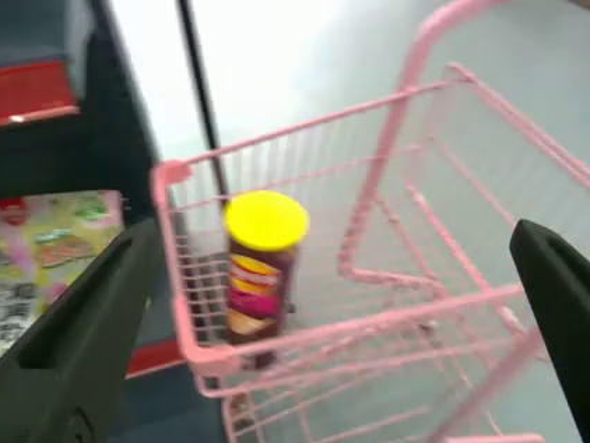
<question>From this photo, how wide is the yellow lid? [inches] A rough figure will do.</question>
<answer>3 in.</answer>
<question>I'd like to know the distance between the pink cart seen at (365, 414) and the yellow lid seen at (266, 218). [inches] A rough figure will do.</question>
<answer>33 in.</answer>
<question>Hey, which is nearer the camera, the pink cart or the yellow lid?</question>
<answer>The yellow lid.</answer>
